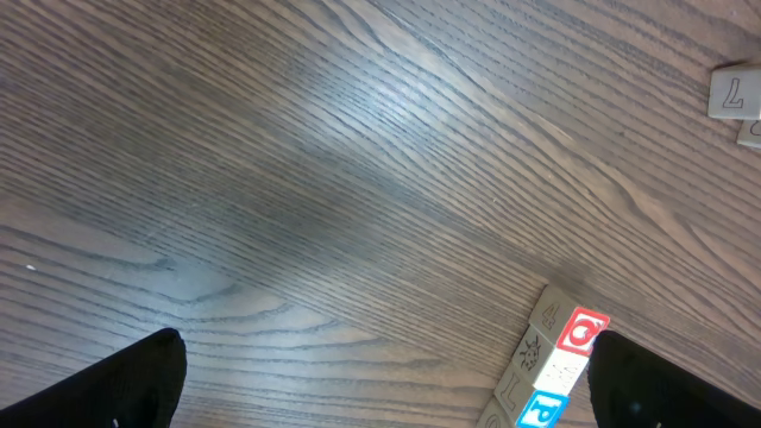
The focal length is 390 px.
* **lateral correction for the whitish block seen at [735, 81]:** Right
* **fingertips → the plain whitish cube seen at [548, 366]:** 0.191 m
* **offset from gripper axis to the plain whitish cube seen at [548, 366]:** 0.106 m to the right, 0.120 m down
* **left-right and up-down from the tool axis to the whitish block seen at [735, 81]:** 0.211 m to the right, 0.043 m up
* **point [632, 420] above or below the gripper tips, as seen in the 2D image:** Below
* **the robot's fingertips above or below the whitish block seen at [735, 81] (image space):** Below
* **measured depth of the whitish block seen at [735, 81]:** 0.229 m
